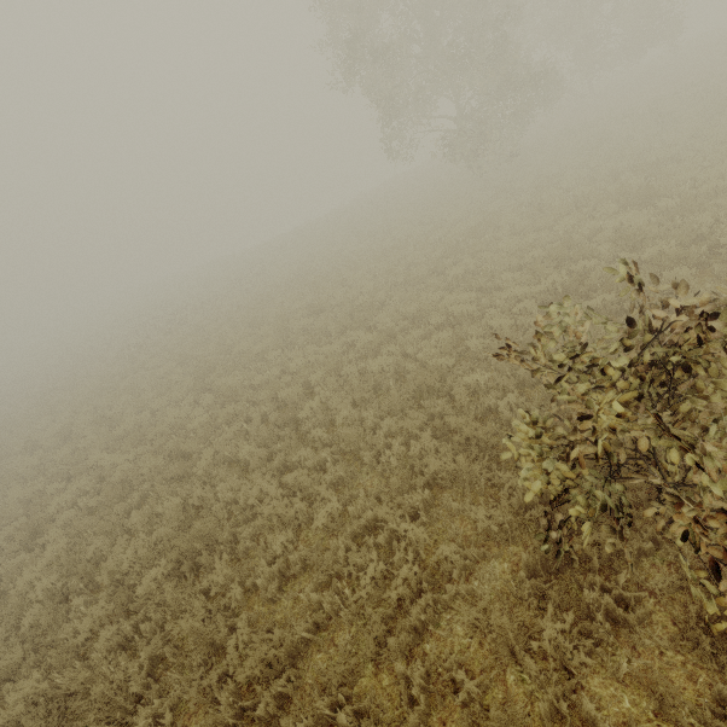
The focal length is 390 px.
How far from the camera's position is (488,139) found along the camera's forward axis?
60.1 feet

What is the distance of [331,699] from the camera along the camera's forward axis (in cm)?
408

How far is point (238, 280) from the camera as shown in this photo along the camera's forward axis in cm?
2632

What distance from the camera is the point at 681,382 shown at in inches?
128

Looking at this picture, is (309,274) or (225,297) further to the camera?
(225,297)

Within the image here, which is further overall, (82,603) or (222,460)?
(222,460)

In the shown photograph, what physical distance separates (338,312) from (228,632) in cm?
1022

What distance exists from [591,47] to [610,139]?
13356 millimetres

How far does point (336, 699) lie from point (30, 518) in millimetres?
10615

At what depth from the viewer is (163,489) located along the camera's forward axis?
820 cm

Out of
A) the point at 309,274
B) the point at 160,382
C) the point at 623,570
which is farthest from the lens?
the point at 309,274

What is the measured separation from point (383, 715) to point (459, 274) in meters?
10.1

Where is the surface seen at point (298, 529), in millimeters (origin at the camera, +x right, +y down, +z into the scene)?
(-1098, 2800, 6524)

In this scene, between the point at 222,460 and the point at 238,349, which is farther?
the point at 238,349

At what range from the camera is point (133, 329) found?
2815cm

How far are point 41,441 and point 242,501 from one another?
43.6ft

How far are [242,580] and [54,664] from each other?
2898 millimetres

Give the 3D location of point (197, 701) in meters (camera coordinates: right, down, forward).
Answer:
(-1.95, 3.96, 4.52)

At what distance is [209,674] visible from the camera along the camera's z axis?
508 cm

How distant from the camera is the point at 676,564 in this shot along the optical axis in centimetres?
408

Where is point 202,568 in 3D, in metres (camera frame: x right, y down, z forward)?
(-2.62, 3.31, 6.23)

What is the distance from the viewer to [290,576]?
5729 mm

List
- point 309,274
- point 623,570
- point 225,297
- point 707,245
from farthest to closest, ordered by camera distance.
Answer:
point 225,297 > point 309,274 > point 707,245 > point 623,570
